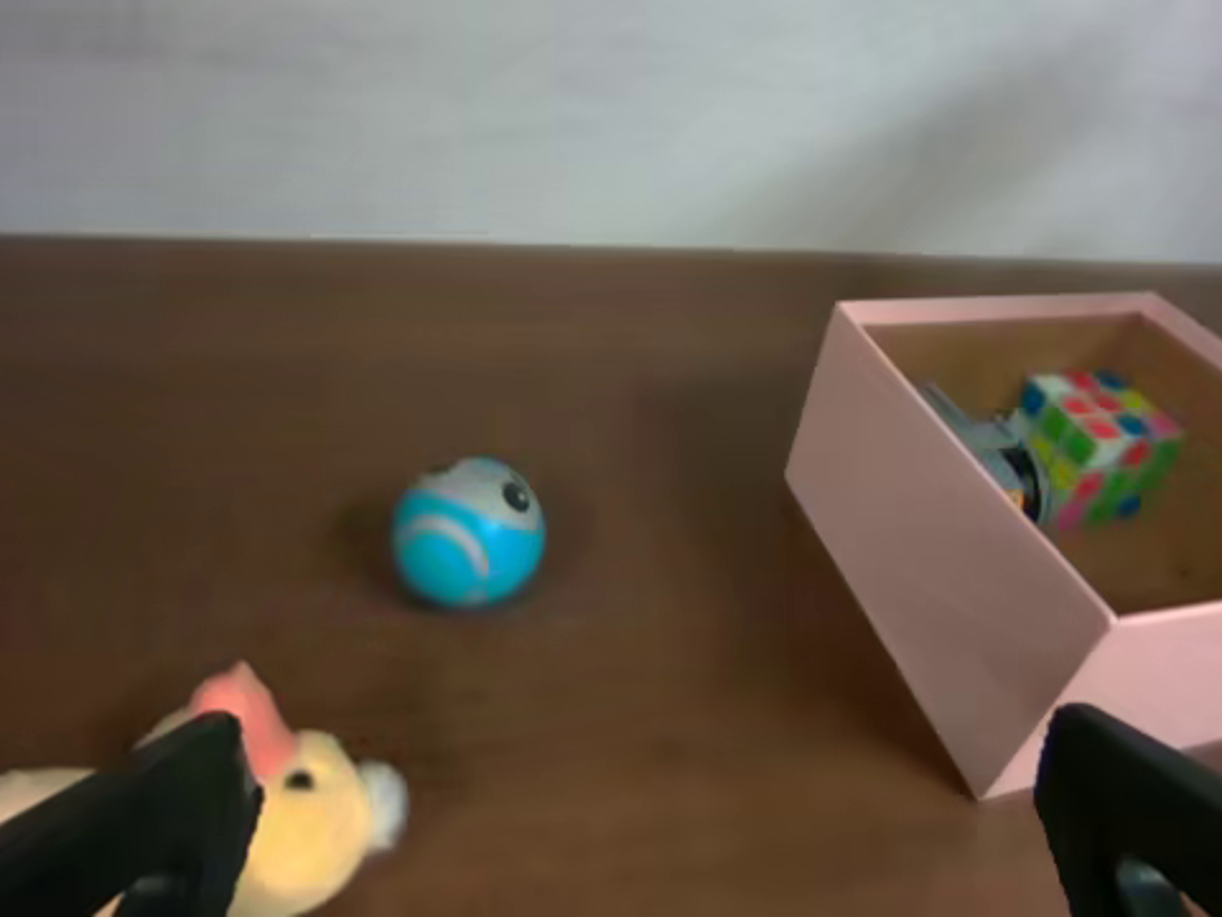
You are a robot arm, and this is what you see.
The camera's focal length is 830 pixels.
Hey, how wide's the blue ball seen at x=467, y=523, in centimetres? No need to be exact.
6cm.

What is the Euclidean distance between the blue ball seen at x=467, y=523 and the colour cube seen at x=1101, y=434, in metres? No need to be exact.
0.30m.

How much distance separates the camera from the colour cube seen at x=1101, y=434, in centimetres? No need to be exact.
39cm.

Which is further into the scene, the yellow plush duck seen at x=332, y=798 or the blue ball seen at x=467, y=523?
The blue ball.

